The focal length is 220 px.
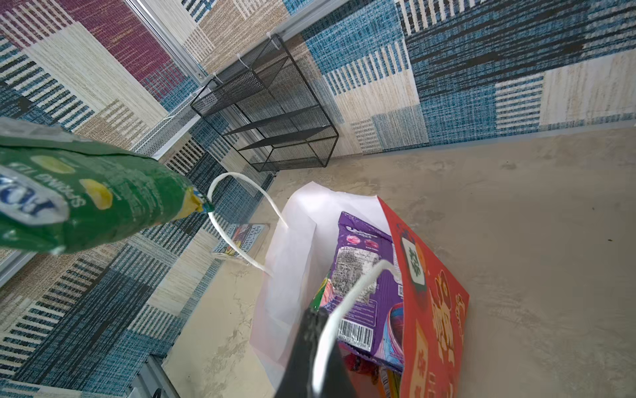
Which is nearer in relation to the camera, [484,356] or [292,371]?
[292,371]

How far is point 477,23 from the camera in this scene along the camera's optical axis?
39.4 cm

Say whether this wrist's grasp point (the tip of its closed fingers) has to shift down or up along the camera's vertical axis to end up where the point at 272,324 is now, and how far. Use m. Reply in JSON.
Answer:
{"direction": "down", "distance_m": 0.081}

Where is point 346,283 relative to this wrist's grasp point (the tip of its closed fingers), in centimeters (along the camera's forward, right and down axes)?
(15.2, 3.7, 3.9)

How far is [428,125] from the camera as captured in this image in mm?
571

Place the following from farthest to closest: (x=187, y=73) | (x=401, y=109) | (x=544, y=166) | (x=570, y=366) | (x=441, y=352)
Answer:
1. (x=187, y=73)
2. (x=401, y=109)
3. (x=544, y=166)
4. (x=570, y=366)
5. (x=441, y=352)

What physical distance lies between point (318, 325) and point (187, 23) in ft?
2.73

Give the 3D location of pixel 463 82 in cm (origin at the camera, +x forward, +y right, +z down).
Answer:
(46.9, 31.4, -22.5)

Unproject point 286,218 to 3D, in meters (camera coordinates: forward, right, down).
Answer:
(0.290, -0.037, 0.026)

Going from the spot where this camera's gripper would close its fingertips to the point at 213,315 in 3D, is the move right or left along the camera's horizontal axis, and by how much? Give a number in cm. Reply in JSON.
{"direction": "left", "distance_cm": 28.4}

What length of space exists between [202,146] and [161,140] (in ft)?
0.46

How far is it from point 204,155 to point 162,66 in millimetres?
276

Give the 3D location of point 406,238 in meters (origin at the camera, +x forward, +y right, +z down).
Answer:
(0.192, 0.080, 0.034)

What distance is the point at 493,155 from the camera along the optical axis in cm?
47.1

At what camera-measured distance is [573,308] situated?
0.935ft

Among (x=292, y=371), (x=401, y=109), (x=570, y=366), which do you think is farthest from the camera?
(x=401, y=109)

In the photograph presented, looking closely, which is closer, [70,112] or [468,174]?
[468,174]

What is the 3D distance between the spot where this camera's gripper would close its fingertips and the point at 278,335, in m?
0.18

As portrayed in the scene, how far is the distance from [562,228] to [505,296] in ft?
0.44

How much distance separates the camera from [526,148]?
0.44 meters

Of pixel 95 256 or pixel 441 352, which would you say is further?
pixel 95 256

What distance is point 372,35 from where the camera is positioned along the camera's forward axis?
476 millimetres

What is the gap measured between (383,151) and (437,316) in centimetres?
55.3

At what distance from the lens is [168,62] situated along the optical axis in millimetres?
713

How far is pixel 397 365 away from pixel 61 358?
80.4 cm

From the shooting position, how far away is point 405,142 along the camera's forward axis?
634mm

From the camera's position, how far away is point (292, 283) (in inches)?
10.66
